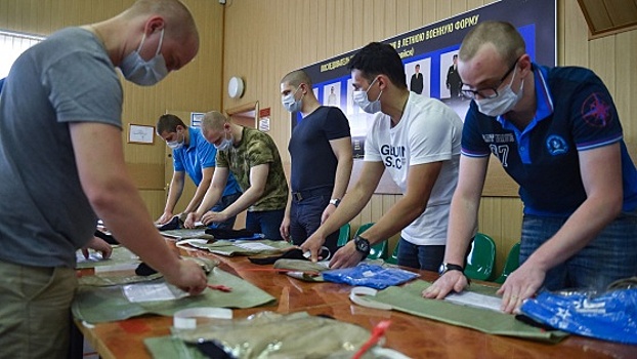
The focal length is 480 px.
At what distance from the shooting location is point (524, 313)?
1.00 m

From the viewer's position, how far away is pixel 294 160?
2.76 metres

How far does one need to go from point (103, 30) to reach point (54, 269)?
0.55 meters

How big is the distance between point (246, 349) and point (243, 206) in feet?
6.62

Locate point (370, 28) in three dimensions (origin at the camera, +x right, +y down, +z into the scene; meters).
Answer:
(0.44, -1.28, 4.05)

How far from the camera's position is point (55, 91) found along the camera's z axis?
96cm

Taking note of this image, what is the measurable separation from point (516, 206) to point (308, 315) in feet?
7.52

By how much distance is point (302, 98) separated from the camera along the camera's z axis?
9.11 feet

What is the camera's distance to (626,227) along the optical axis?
1.24 meters

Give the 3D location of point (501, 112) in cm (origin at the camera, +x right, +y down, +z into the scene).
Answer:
(50, -18, 131)

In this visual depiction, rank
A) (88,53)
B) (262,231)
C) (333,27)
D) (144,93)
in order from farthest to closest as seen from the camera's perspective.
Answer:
(144,93)
(333,27)
(262,231)
(88,53)

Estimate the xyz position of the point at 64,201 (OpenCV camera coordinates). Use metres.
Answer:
(-0.55, 0.05, 1.04)

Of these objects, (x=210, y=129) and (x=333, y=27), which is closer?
(x=210, y=129)

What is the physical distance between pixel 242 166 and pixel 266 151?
0.25 meters

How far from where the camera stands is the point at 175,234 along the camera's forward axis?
2549 millimetres

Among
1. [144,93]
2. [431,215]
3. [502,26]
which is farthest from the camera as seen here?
[144,93]

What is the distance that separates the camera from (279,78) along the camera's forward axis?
208 inches

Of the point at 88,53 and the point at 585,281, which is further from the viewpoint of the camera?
the point at 585,281

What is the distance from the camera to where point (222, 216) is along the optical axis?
271 cm

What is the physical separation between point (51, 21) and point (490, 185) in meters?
5.07

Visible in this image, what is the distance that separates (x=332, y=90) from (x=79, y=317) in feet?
11.9

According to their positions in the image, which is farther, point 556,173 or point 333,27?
point 333,27

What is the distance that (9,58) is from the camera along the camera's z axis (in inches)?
202
